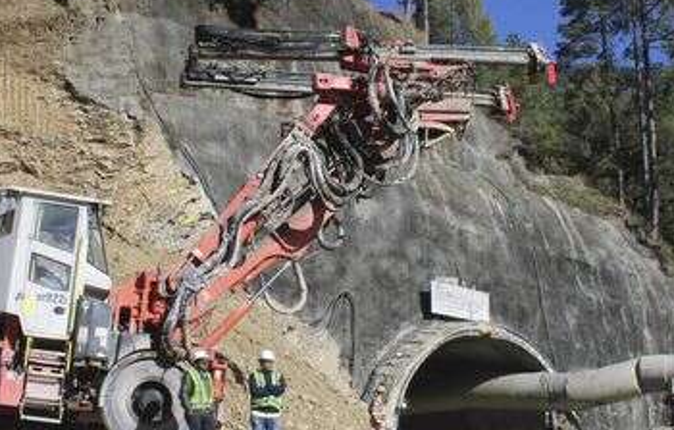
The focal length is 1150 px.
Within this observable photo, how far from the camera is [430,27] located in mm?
49258

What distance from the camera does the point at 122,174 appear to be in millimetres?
22103

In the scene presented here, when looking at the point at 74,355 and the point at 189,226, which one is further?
the point at 189,226

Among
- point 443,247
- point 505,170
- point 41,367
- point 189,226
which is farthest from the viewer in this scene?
point 505,170

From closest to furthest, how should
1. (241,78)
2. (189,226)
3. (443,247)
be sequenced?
(241,78), (189,226), (443,247)

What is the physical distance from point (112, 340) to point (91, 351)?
368mm

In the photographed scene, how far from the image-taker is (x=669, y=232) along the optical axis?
148 ft

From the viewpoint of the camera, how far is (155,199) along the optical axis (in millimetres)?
22248

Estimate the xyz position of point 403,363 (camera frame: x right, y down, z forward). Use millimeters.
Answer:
(1344, 2992, 23475)

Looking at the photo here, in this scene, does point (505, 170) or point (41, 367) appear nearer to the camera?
point (41, 367)

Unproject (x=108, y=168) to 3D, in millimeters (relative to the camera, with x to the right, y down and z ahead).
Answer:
(-4359, -886, 22021)

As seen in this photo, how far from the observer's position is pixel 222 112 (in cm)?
2464

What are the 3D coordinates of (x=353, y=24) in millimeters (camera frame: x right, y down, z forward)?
(461, -5373, 32299)

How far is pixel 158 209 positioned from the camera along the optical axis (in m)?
22.3

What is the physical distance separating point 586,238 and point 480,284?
7.08 m

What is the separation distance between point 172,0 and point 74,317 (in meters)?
14.7

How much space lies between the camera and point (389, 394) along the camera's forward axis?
2268cm

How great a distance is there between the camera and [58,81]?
2282 cm

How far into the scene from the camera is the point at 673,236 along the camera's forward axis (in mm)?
45054

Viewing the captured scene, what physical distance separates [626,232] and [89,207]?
2508 centimetres

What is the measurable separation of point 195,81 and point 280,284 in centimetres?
699

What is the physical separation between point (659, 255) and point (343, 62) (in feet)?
78.6

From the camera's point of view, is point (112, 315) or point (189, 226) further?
point (189, 226)
